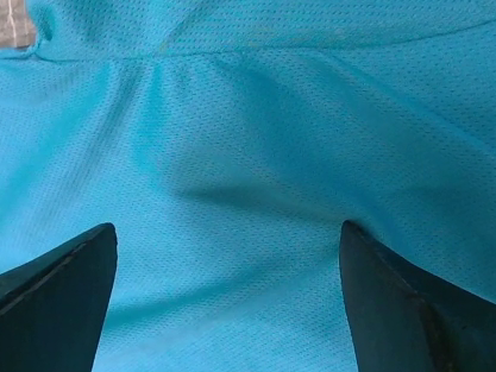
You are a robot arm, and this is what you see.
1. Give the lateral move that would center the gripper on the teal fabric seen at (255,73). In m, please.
right by 0.009m
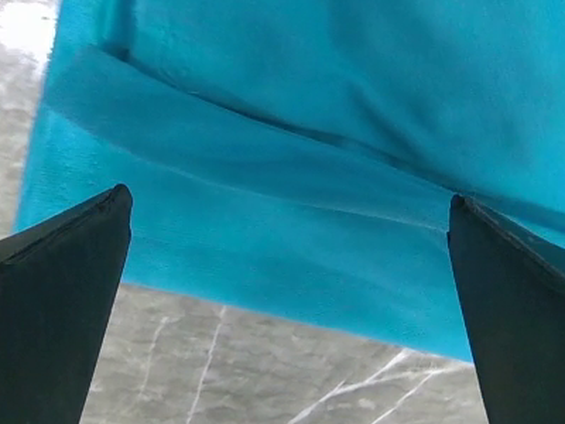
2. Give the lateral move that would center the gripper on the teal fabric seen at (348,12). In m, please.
right by 0.017m
